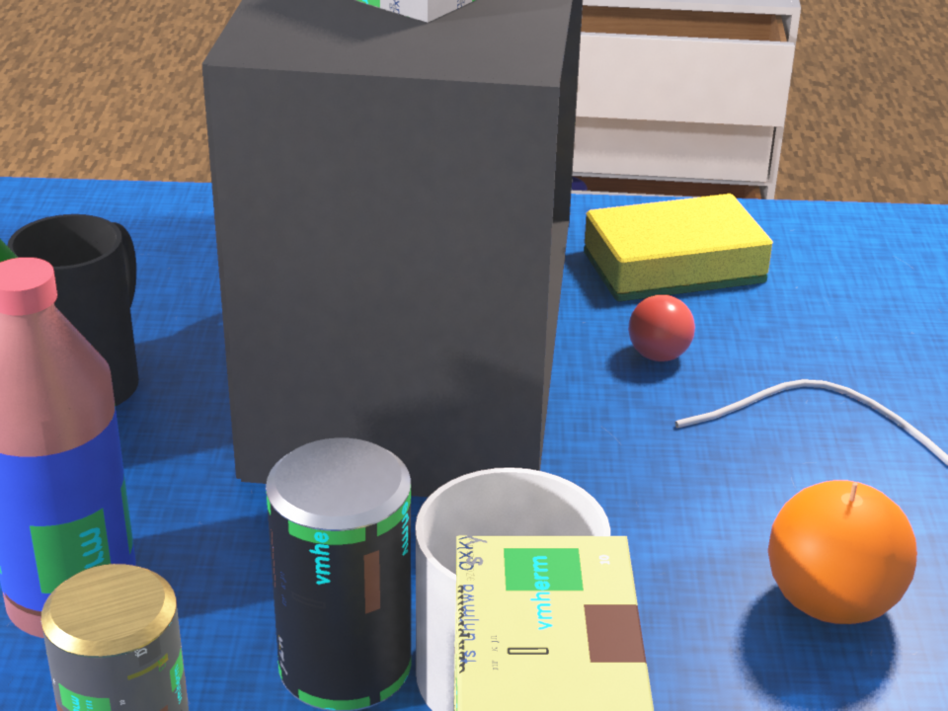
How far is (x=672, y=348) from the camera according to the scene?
996 millimetres

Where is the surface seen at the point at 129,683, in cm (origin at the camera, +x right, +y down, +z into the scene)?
(-13.6, 13.0, 61.8)

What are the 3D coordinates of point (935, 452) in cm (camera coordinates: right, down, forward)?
(27.6, 5.8, 93.8)

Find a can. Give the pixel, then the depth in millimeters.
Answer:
(341,572), 705 millimeters

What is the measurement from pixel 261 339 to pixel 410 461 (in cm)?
11.1

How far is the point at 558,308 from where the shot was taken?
1.060 metres

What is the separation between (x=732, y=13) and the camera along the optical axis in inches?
92.48

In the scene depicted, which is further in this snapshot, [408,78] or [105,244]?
[105,244]

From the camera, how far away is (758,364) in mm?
1018

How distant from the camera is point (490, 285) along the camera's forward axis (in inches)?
32.09

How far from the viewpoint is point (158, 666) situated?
624 mm

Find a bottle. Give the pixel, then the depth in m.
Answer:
(53, 448), 0.732 m

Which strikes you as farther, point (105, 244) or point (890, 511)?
point (105, 244)

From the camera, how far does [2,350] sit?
2.361 ft

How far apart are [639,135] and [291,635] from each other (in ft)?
5.607

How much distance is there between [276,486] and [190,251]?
452mm

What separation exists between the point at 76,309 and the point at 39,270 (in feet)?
0.657

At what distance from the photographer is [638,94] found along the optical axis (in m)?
2.209
